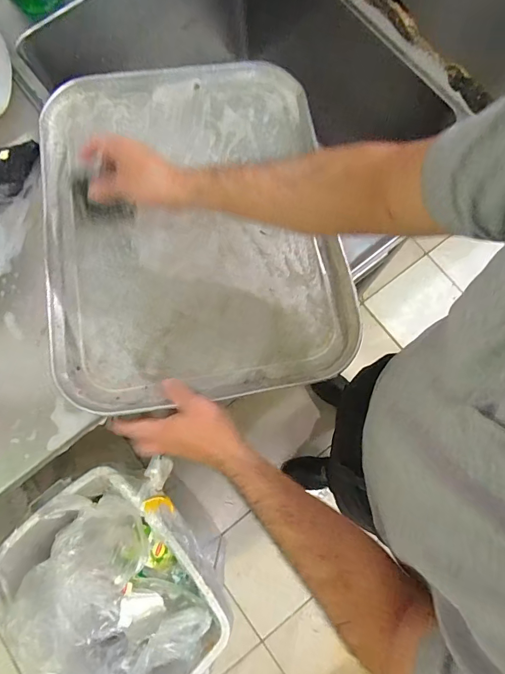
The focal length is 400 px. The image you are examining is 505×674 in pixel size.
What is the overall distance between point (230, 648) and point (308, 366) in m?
1.087

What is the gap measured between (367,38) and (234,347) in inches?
20.00

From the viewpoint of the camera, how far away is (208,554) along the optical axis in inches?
46.25

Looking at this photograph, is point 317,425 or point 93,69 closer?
point 93,69

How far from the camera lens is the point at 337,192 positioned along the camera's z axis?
0.370 metres

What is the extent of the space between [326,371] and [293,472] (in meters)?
0.881

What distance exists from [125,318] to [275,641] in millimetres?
1158

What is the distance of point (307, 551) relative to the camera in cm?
35.4

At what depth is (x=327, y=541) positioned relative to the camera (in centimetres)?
35.4

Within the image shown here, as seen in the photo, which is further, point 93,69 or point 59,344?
point 93,69

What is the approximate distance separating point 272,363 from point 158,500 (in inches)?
17.36

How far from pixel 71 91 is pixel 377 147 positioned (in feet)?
1.429

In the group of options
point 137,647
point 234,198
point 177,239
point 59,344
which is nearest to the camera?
point 234,198

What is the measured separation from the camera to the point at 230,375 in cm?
47.0

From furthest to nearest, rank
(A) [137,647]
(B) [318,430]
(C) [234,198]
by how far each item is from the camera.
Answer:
(B) [318,430], (A) [137,647], (C) [234,198]

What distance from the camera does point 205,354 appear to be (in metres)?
0.479

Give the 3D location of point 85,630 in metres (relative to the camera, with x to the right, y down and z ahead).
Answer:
(-0.303, 0.531, 0.730)

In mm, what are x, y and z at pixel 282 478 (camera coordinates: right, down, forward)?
(29, 139, 395)

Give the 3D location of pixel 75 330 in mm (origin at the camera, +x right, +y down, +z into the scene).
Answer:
(-210, -8, 478)

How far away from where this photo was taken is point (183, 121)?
1.842ft

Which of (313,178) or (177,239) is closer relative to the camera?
(313,178)

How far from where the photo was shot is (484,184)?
25.6cm

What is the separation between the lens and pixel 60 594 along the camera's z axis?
0.662 meters
